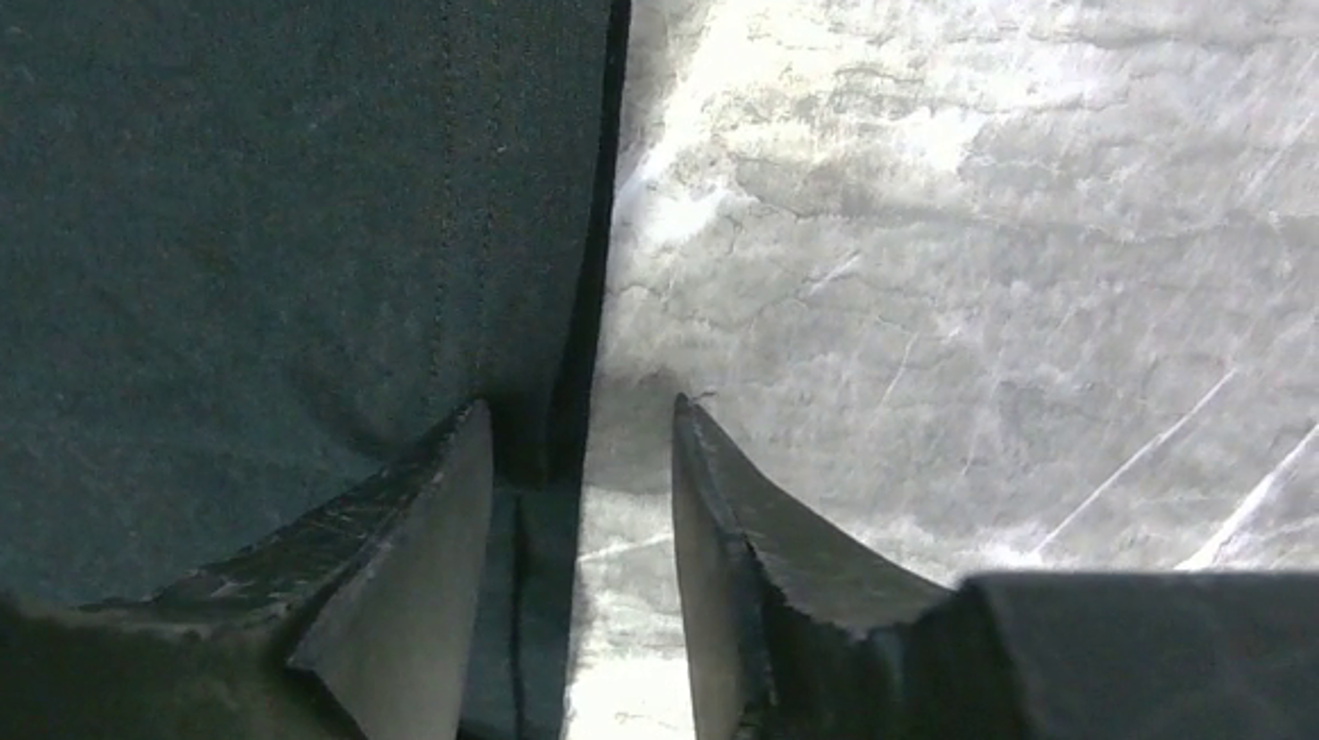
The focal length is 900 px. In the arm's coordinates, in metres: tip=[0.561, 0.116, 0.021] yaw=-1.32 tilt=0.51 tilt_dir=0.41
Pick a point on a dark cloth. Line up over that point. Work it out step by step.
Dark cloth: at (241, 110)
Spot straight below the gripper: (579, 419)
Error right in the image ≈ -0.051 m
Error up in the image ≈ 0.051 m
Image right, in the arm's axes = (cos(yaw), sin(yaw)) = (cos(-1.32), sin(-1.32)) = (0.248, -0.969)
Image up, in the arm's axes = (-sin(yaw), cos(yaw)) = (0.969, 0.248)
Move = error right × image right + error up × image up = -0.051 × (0.248, -0.969) + 0.051 × (0.969, 0.248) = (0.037, 0.062) m
New position = tip + move = (0.561, 0.116) + (0.037, 0.062) = (0.598, 0.178) m
Distance to move = √(0.037² + 0.062²) = 0.072 m
Already lined up (within 0.02 m)? 0.072 ≥ 0.02, so no
